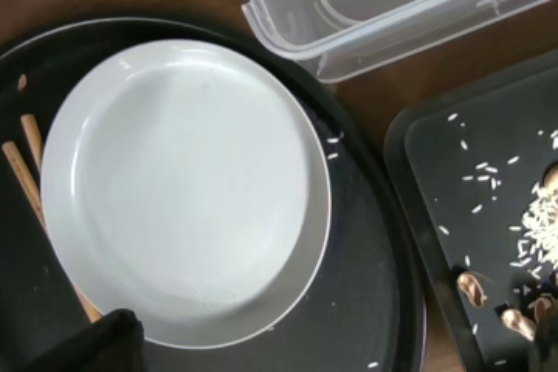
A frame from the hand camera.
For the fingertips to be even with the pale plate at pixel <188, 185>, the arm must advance 8.2 in.
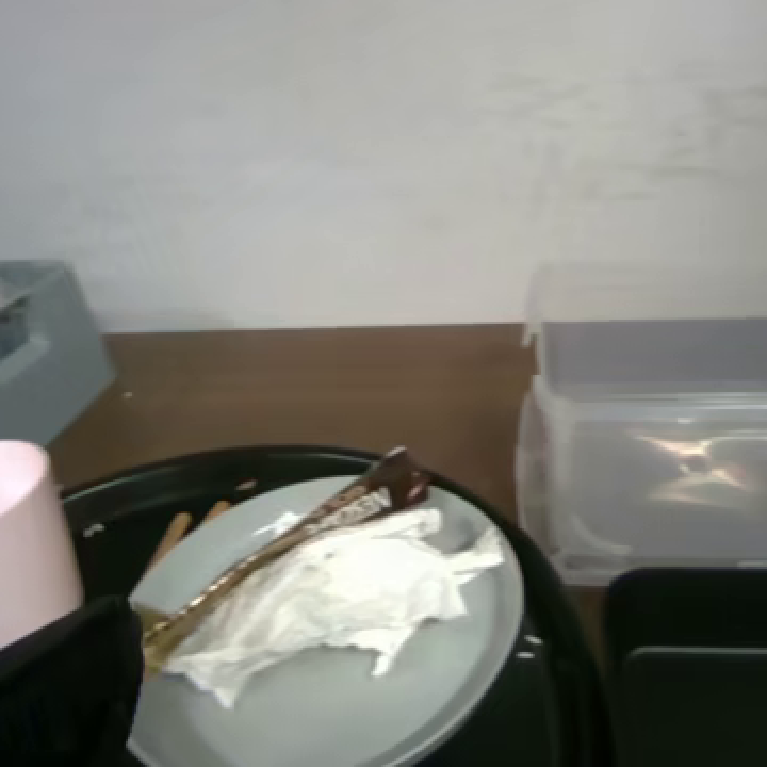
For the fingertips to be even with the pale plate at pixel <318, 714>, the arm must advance 5.2 in.
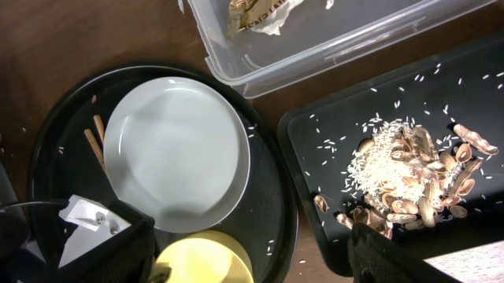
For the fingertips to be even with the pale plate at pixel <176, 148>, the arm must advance 8.4 in.
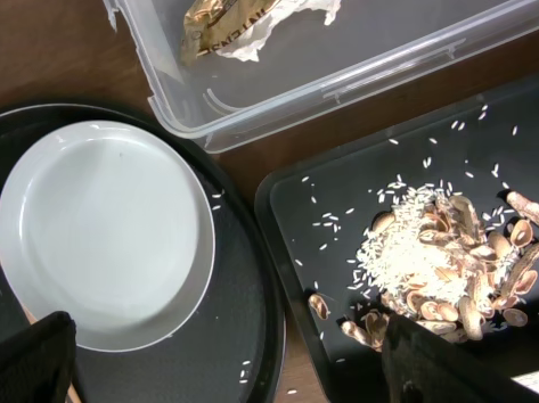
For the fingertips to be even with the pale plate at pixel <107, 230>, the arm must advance 7.9 in.
